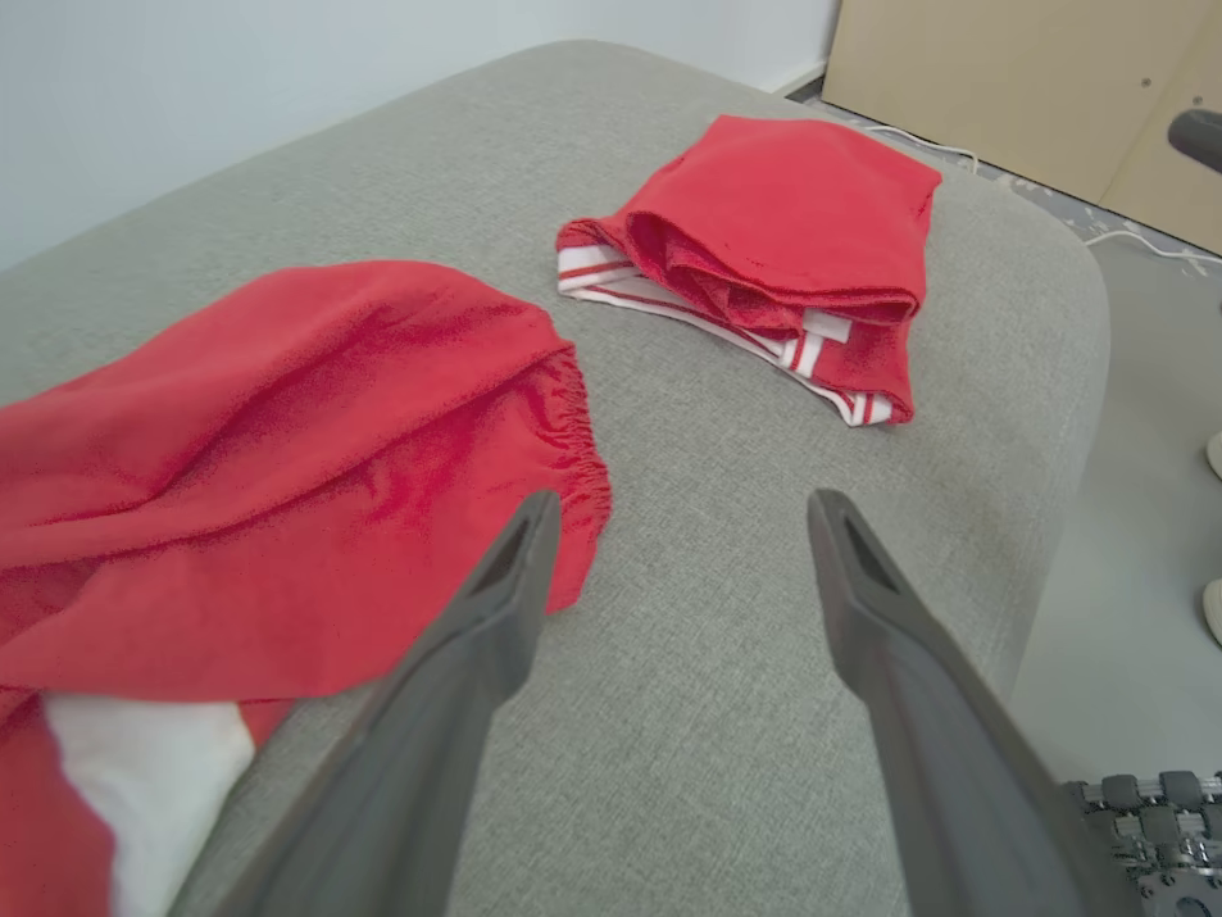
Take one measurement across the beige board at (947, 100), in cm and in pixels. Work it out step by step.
Physical size ≈ 58.4 cm
Edges: (826, 100), (1158, 100)
Size in the image = 1158 - 826 = 332 px
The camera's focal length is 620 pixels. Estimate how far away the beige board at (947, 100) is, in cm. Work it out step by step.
Depth = focal length × physical size / size in the image = 620 × 58.4 / 332 = 109.1 cm
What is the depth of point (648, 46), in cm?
81.4
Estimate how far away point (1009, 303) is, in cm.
35.6
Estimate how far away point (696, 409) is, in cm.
25.7
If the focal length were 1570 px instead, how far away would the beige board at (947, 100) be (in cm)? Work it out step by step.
Depth = focal length × physical size / size in the image = 1570 × 58.4 / 332 = 276.2 cm
